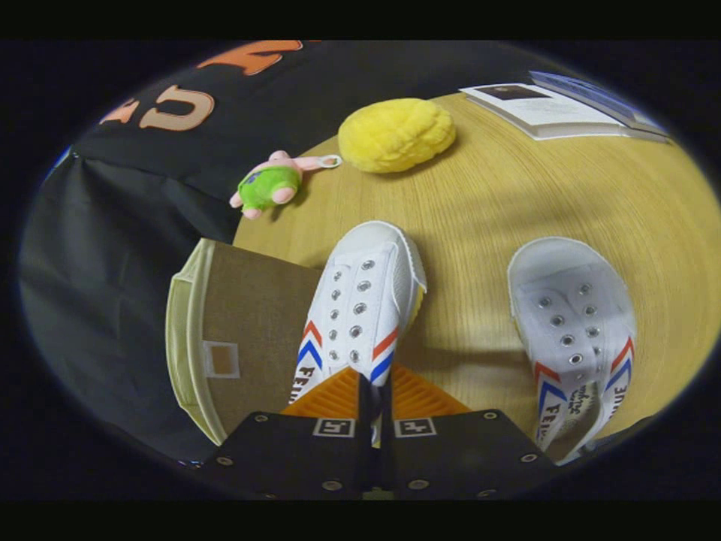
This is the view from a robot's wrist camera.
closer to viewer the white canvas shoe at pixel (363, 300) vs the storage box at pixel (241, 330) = white canvas shoe
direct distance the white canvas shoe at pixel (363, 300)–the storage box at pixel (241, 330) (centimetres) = 12.3
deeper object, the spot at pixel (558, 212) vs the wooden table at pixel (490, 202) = wooden table at pixel (490, 202)
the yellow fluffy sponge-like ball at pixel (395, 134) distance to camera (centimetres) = 22.4
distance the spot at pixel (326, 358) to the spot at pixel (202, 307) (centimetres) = 11.0
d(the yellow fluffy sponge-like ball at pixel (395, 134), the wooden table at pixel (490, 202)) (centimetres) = 12.9
